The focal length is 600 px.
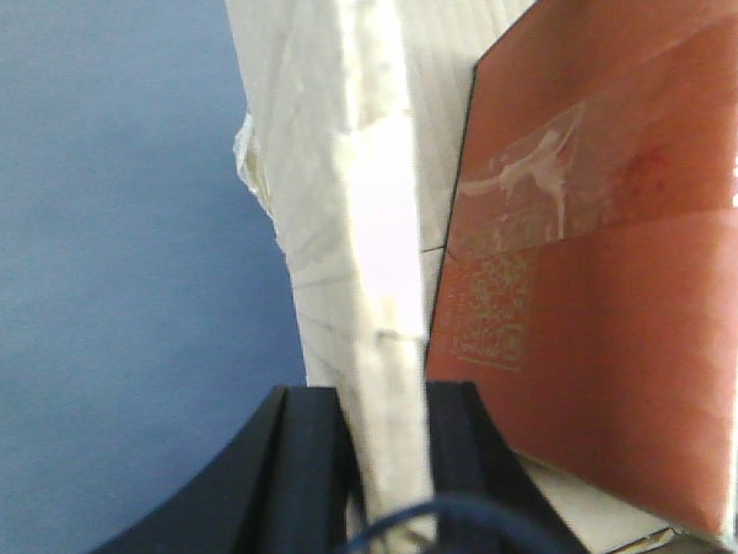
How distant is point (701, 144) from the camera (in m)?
0.14

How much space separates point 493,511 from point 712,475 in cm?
8.8

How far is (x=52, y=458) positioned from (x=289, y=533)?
0.42 m

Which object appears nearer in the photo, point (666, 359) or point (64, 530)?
point (666, 359)

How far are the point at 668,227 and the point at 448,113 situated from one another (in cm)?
14.5

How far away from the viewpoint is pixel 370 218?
0.253ft

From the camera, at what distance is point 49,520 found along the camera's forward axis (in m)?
0.41

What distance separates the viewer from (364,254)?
79 mm

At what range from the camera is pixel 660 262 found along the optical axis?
14.5cm

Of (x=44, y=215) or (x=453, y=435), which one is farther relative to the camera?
(x=44, y=215)

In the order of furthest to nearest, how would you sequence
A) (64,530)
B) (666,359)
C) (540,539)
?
1. (64,530)
2. (666,359)
3. (540,539)

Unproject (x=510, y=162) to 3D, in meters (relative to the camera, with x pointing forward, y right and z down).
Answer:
(0.216, 0.051, -0.041)

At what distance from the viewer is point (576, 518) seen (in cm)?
23.5

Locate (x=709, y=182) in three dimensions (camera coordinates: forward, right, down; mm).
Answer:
(137, 76, -21)

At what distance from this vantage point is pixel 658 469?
0.14 meters

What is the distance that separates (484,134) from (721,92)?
11.5cm

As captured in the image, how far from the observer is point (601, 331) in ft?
0.53

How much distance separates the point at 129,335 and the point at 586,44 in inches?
15.12

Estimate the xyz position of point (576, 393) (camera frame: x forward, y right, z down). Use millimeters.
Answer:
(169, 57, 32)

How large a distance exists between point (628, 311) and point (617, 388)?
0.02 m

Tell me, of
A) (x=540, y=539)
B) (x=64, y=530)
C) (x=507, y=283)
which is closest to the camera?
(x=540, y=539)

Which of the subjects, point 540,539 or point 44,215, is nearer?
point 540,539

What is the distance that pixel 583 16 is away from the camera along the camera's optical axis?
7.25 inches
